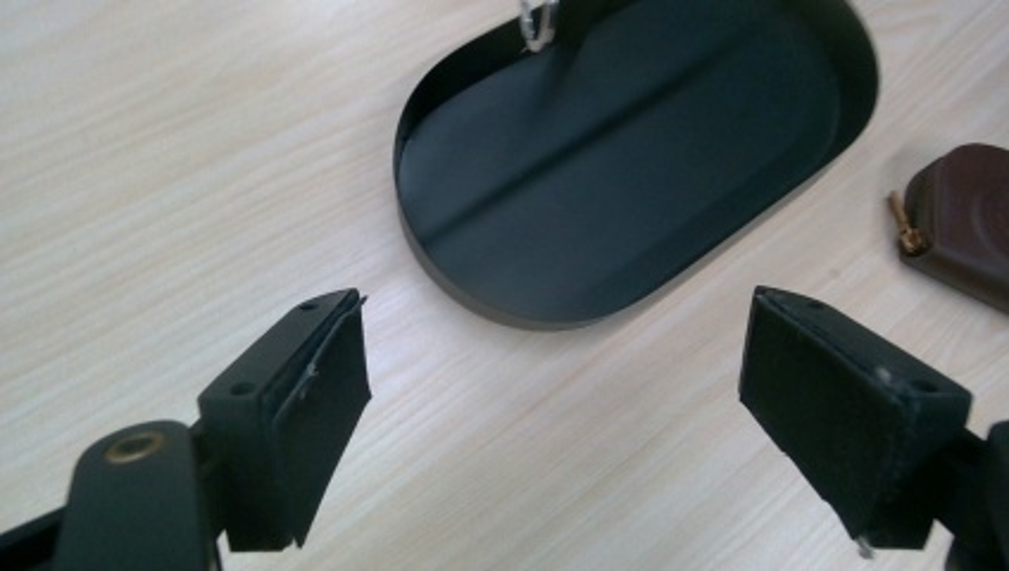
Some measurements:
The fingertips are 14 centimetres off the work surface.
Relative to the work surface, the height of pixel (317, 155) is 0 centimetres.
